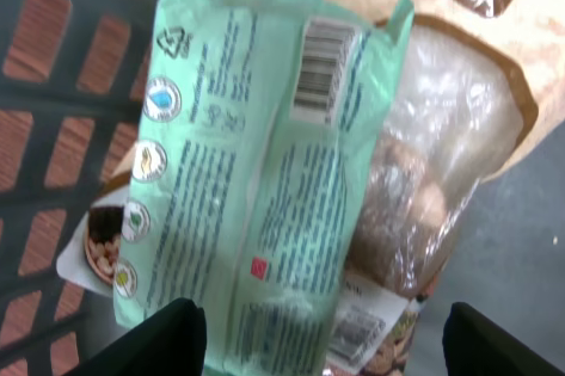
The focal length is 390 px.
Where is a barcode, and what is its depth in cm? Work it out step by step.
Location: (331, 35)
Edges: (305, 120), (334, 21)
Apparent size = √((334 - 305)² + (120 - 21)²) = 103 px
Physical size ≈ 2.7 cm
Distance = focal length × physical size / apparent size = 390 × 2.7 / 103 = 10.2 cm
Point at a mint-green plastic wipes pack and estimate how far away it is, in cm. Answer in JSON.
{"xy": [275, 69], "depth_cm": 10.5}
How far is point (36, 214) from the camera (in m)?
0.14
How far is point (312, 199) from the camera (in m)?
0.10
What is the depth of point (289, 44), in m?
0.10
